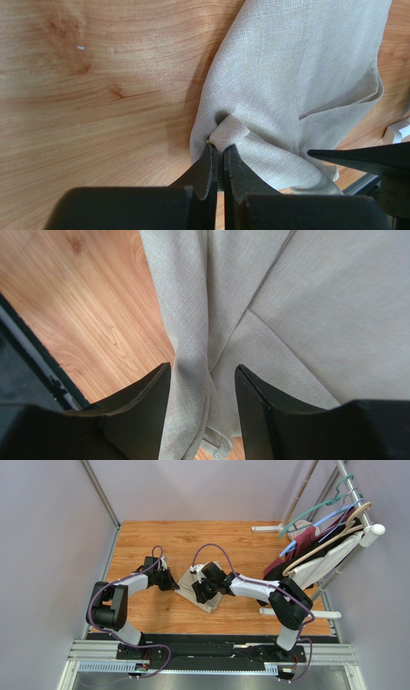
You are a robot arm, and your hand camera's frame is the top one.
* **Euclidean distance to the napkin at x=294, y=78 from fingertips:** 3.6 in
